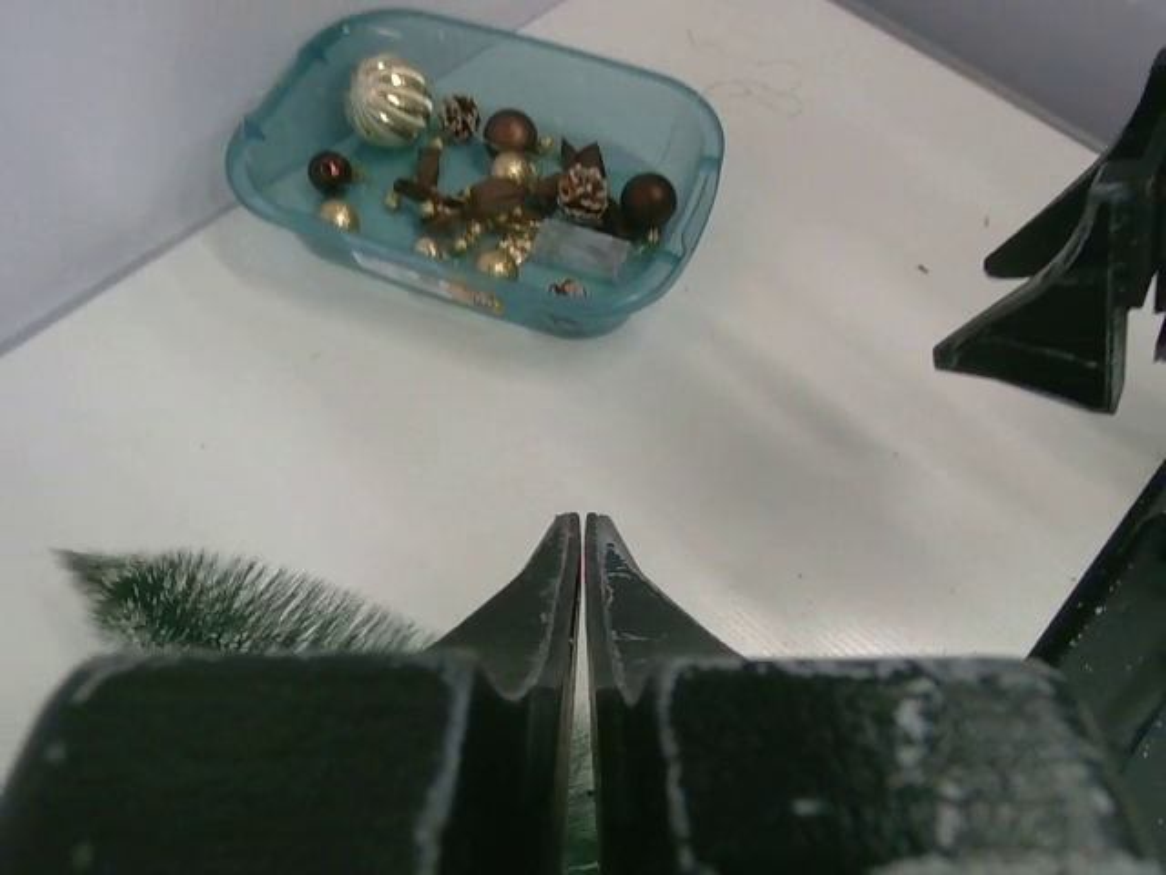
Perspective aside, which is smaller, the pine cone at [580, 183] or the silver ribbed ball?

the pine cone

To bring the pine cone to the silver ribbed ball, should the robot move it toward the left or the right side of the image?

left

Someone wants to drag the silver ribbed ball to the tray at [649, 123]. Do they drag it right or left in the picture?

right

